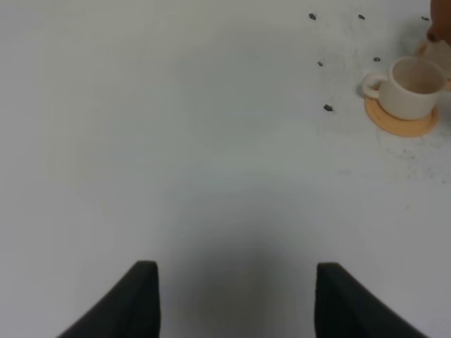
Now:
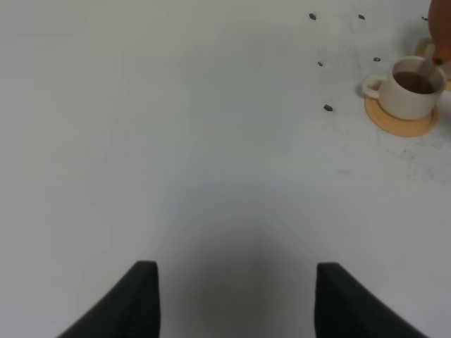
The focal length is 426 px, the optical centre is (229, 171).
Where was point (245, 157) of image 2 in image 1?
[245, 157]
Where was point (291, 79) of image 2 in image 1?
[291, 79]
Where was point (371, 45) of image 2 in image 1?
[370, 45]
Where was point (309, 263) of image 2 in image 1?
[309, 263]
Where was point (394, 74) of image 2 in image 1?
[395, 74]
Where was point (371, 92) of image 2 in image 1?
[371, 92]
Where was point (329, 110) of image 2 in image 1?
[329, 110]
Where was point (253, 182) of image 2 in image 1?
[253, 182]
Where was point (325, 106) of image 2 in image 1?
[325, 106]
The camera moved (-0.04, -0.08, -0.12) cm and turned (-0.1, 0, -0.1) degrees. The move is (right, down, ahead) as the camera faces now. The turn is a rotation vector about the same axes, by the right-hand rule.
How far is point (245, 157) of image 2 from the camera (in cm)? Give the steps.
Match in image 1: (245, 157)
Lens distortion: small
Without the rotation = (245, 157) rotated by (0.1, 0, 0.1) degrees = (245, 156)
Shift in y = 156 − 157 = -1 px, too small to triangulate
Estimated depth ≈ 39.8 cm
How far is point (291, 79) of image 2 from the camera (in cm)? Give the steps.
Match in image 1: (291, 79)
Lens distortion: small
Without the rotation = (291, 79) rotated by (0.1, 0, 0.1) degrees = (291, 78)
Shift in y = 78 − 79 = -1 px, too small to triangulate
Estimated depth ≈ 45.5 cm
